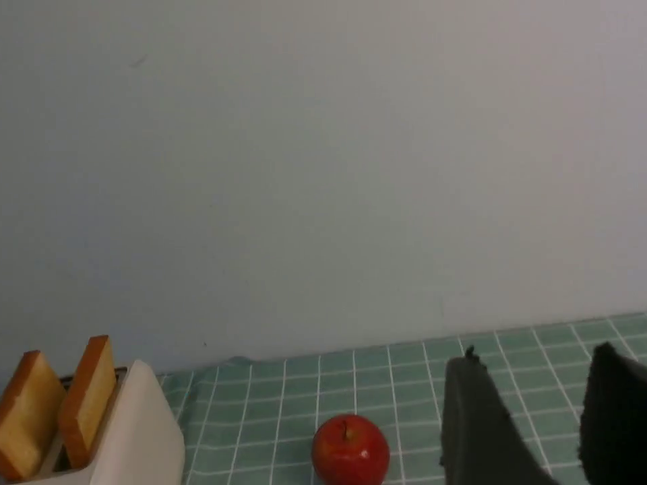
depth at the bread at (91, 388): 22 inches
